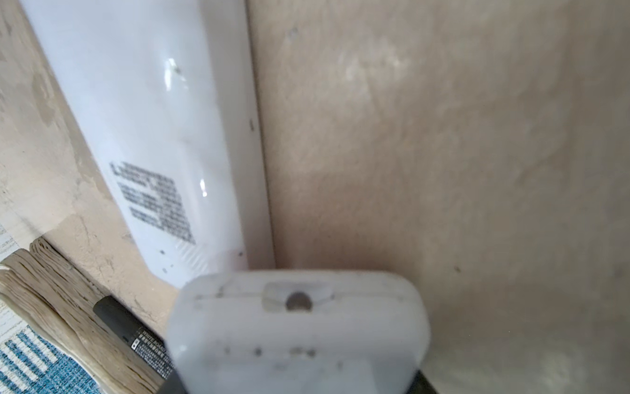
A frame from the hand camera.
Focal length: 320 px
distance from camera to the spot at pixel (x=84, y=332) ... 8.9 in
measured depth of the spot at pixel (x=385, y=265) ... 3.0 in
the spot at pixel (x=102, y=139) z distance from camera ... 3.0 in
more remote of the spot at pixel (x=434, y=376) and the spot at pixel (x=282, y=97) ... the spot at pixel (x=434, y=376)
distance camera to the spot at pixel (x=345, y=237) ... 3.1 in
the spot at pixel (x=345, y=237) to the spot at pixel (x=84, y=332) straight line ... 9.7 in
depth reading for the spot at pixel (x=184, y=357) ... 2.6 in
